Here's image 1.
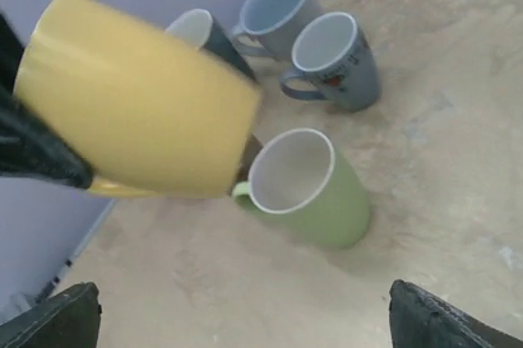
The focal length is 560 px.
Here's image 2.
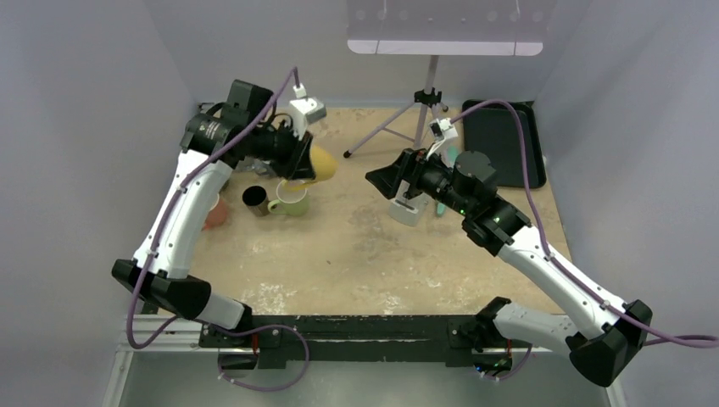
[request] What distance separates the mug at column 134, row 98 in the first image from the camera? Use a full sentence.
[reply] From the lens, the mug at column 134, row 98 in the first image is about 0.235 m away.
